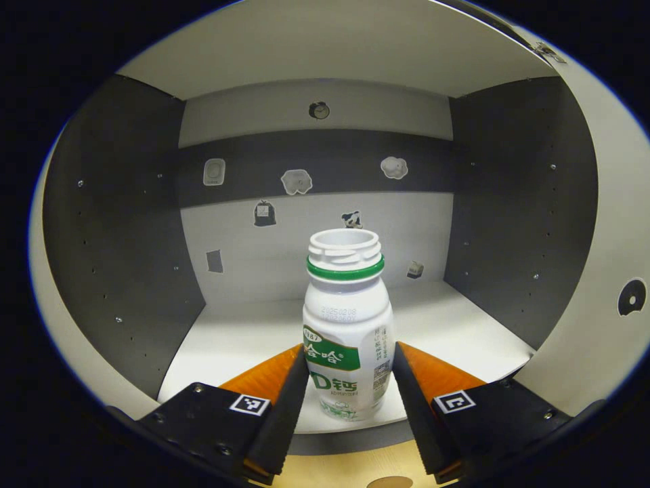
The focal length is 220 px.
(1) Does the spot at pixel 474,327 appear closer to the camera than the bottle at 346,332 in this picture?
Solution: no
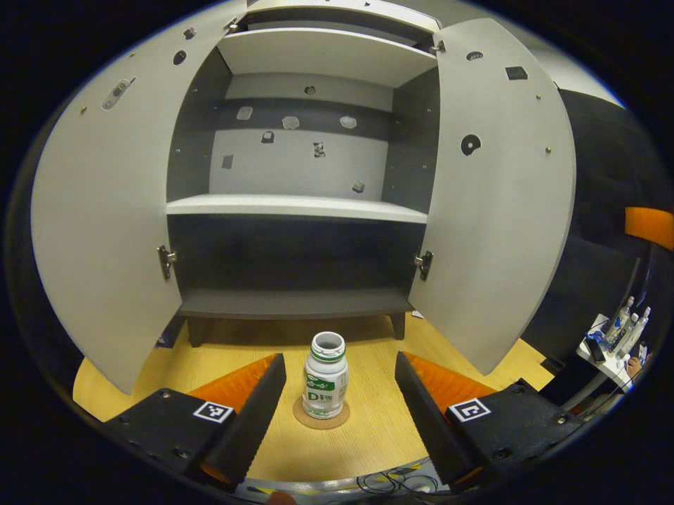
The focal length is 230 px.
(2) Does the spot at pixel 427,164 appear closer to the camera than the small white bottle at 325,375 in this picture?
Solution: no
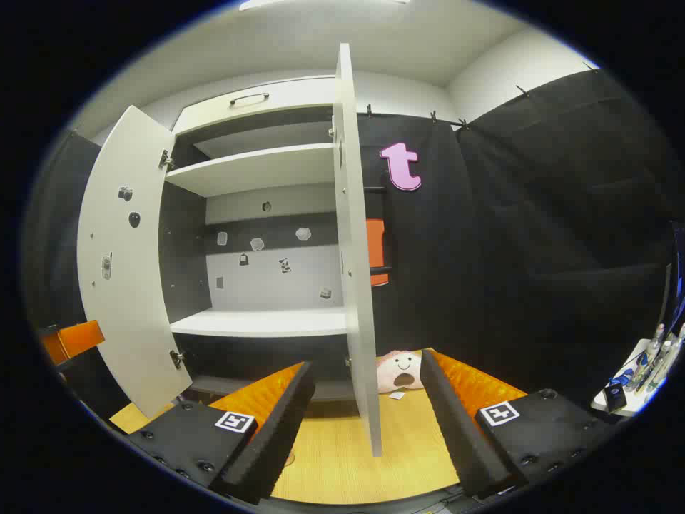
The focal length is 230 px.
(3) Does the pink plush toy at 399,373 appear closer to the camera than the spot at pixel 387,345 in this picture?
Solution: yes
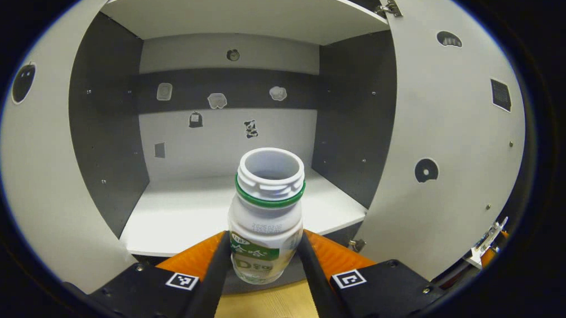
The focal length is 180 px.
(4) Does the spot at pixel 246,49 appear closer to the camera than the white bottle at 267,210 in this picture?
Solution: no
